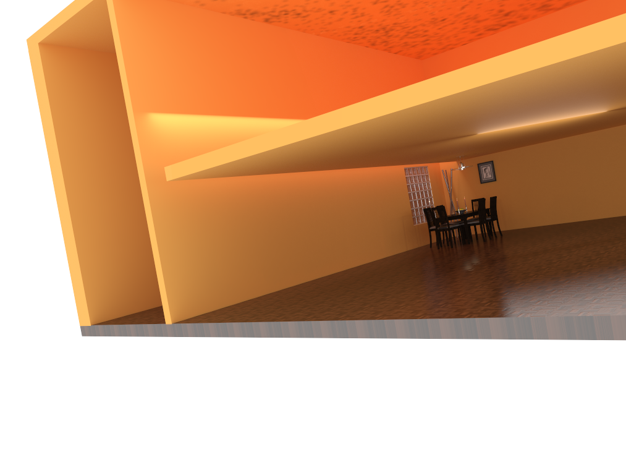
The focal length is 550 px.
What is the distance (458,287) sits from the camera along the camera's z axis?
5.79m

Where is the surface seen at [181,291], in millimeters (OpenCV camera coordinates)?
(-1667, 720, 6970)

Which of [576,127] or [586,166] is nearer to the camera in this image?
[576,127]

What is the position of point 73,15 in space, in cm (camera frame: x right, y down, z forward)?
(-318, -292, 728)

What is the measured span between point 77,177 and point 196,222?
90.5 inches

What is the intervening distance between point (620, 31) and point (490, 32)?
348 inches

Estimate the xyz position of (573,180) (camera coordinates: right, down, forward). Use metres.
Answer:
(5.27, -1.09, 11.09)

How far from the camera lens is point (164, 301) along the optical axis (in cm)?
684

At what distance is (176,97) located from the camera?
7.26 meters

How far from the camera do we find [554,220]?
11.4m

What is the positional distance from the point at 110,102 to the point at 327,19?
12.4ft

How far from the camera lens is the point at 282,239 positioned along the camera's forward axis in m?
8.50

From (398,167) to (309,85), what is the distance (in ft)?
9.58

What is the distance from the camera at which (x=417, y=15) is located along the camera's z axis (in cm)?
968

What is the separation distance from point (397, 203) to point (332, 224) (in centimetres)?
225

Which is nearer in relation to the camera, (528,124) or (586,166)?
(528,124)

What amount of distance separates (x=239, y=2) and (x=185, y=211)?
312cm

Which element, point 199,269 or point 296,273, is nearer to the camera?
point 199,269

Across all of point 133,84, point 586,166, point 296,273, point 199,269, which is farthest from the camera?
point 586,166

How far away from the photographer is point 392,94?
14.6ft

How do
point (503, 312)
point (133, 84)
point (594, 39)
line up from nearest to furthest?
1. point (594, 39)
2. point (503, 312)
3. point (133, 84)

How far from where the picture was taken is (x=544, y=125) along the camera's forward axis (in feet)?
25.4

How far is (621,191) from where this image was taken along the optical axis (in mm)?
10578
